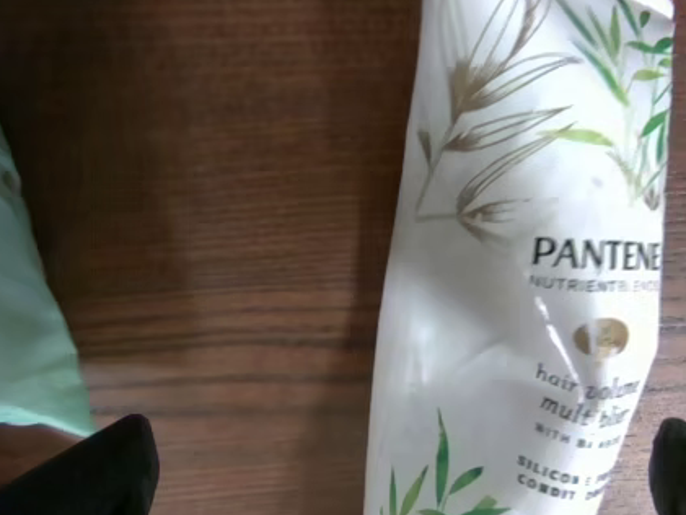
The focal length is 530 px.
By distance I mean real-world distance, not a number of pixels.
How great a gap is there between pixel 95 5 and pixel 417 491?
0.14 meters

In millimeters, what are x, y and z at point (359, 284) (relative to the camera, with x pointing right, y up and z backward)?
(5, -7, -147)

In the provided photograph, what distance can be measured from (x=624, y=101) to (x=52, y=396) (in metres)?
0.14

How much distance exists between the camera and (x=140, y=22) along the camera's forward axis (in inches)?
5.21

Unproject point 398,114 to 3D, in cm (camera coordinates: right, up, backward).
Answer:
(1.5, 3.7, -13.6)

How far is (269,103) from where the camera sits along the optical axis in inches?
5.36

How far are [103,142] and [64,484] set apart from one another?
90mm

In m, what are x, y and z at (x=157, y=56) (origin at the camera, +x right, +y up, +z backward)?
(-0.045, 0.049, -0.134)

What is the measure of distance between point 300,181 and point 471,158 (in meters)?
0.05

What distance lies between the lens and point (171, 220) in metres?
0.14

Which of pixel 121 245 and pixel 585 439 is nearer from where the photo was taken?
pixel 585 439

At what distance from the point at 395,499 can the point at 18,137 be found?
131mm

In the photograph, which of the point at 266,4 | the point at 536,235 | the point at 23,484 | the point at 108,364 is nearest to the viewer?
the point at 23,484

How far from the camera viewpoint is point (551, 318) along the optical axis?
102 millimetres

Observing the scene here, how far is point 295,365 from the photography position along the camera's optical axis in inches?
6.04

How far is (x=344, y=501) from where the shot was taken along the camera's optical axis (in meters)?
0.16

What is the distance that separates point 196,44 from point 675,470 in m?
0.14

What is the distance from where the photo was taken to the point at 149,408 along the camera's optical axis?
0.515ft

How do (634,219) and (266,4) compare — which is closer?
(634,219)

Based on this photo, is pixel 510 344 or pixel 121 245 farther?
pixel 121 245

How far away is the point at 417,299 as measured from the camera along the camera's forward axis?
0.12 metres

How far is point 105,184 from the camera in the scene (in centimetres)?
14.2

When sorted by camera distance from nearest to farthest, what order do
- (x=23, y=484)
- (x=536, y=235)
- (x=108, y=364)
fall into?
(x=23, y=484), (x=536, y=235), (x=108, y=364)
